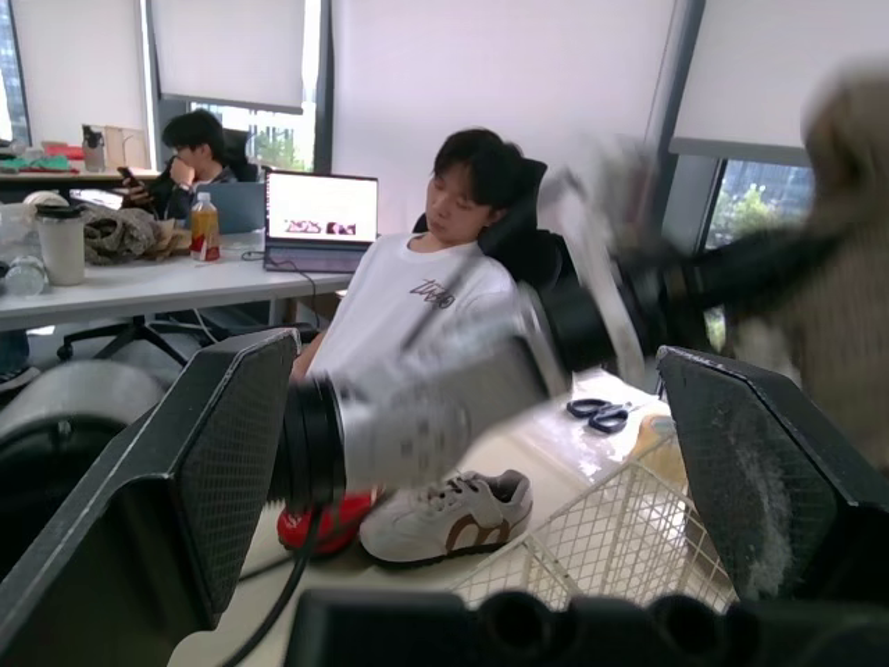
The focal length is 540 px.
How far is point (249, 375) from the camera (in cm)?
8.0
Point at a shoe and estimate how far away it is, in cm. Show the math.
Pixel: (477, 513)
Endpoints: (360, 536), (531, 501)
Apparent size = sqrt((531 - 360)**2 + (536 - 501)**2) = 175 px
Real size ~ 16.1 cm
Distance from the camera = focal length * real size / apparent size = 540 * 16.1 / 175 = 49.7 cm
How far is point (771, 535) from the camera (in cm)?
6.9
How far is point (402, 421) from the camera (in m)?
0.256
